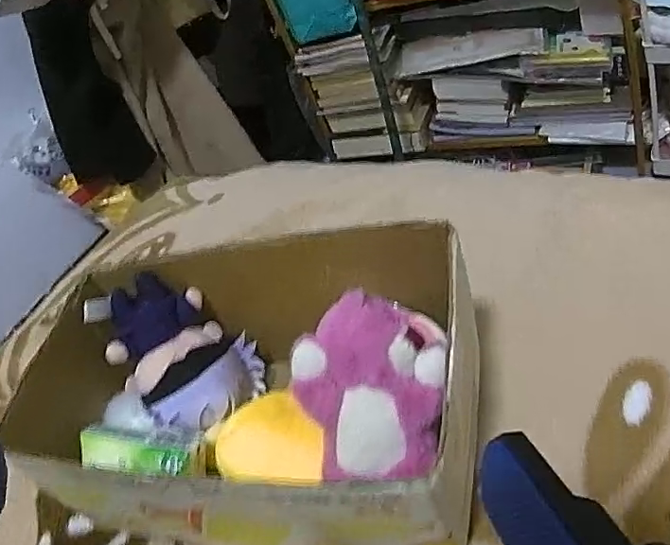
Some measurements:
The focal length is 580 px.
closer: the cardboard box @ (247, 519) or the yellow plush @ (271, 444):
cardboard box
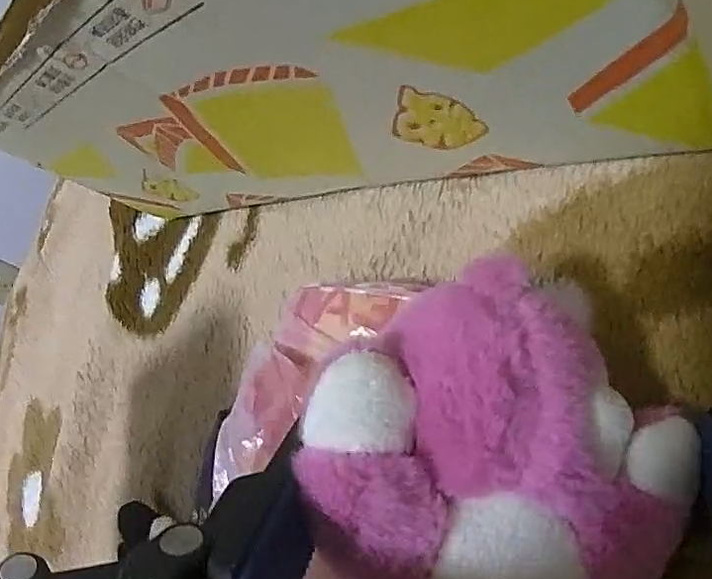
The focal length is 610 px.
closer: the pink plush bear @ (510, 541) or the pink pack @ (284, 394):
pink plush bear
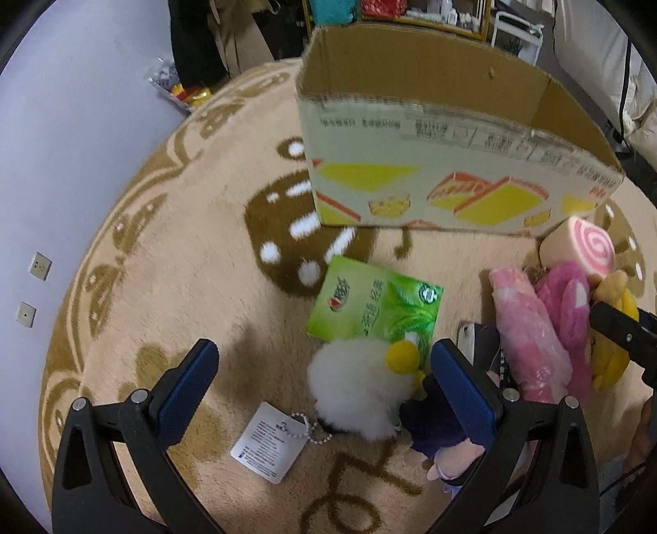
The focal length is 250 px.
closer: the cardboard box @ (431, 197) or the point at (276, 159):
cardboard box @ (431, 197)
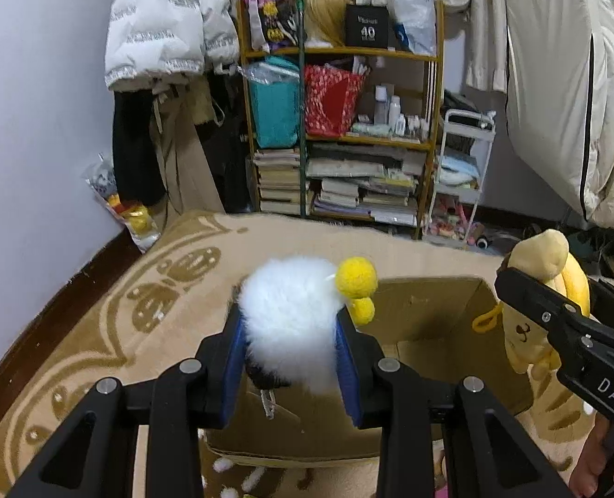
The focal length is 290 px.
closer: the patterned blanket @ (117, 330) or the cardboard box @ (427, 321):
cardboard box
